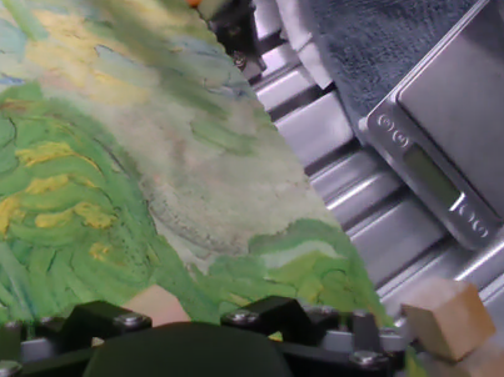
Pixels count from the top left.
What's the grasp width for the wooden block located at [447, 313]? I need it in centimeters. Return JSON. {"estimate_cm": 4.1}
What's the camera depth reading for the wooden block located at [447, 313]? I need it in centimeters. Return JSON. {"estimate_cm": 30.6}
